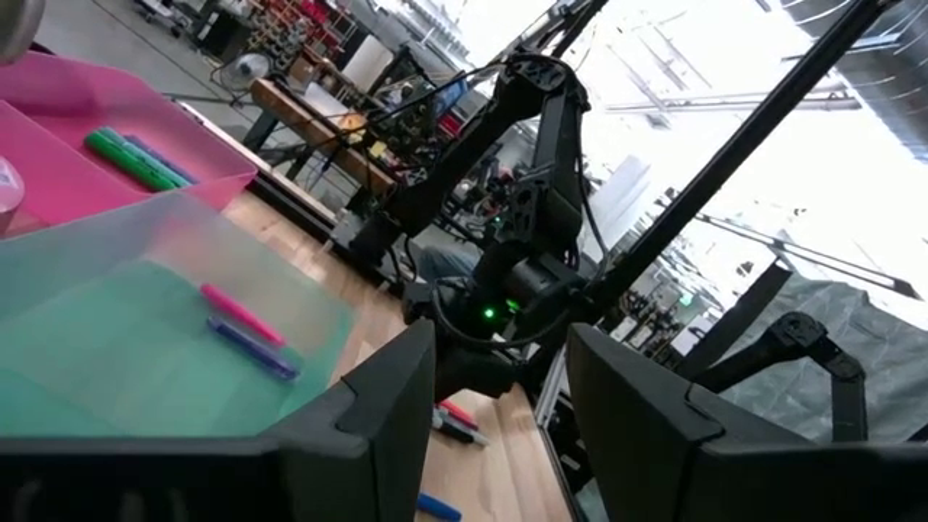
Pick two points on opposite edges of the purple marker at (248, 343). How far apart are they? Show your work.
Physical size ≈ 8.8 cm
Edge pixels: (210, 317), (295, 377)
Size in the image = √((295 − 210)² + (377 − 317)²) = 104 px
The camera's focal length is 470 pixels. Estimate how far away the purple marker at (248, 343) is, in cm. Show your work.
Distance from the camera = focal length × physical size / size in the image = 470 × 8.8 / 104 = 39.8 cm
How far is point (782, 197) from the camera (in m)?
4.147
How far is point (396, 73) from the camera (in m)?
3.409
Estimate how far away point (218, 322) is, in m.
0.396
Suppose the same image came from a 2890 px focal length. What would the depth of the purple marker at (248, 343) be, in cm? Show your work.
Distance from the camera = focal length × physical size / size in the image = 2890 × 8.8 / 104 = 244.5 cm
